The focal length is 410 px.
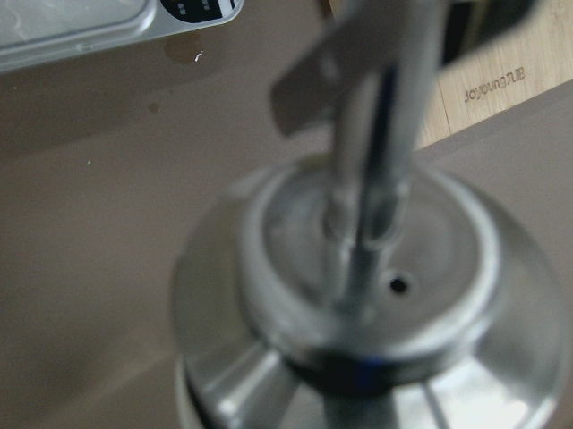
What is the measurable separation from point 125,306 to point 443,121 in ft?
0.878

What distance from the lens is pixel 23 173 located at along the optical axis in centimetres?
23.3

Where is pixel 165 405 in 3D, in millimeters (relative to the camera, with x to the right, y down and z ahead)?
(-84, 132, 283)

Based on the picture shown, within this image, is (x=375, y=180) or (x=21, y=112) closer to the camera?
(x=375, y=180)

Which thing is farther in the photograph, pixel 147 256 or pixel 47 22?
pixel 147 256

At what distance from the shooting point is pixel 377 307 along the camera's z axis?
0.125m

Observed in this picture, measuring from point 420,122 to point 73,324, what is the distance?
0.238 metres

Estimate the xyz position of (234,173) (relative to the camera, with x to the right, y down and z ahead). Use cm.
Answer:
(-3.6, -2.7, 28.0)

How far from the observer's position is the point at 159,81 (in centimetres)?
25.4

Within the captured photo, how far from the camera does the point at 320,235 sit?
13.6 centimetres

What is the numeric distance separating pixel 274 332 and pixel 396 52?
0.083 m

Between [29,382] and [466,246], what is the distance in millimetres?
258

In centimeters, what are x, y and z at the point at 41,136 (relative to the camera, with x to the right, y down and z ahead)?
(-13.9, -4.4, 23.3)

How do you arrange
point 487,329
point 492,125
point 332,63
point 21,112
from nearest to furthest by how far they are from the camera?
point 332,63 < point 487,329 < point 21,112 < point 492,125

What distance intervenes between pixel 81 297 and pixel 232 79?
16.7 cm

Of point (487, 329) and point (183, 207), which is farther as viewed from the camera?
point (183, 207)

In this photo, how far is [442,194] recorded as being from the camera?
0.170 meters

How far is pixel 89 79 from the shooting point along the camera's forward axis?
0.239 metres

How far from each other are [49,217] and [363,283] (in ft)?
0.649

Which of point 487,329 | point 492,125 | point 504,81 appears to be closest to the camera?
point 487,329

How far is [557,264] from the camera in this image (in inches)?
16.89

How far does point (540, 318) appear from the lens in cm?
21.0

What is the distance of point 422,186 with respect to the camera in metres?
0.167
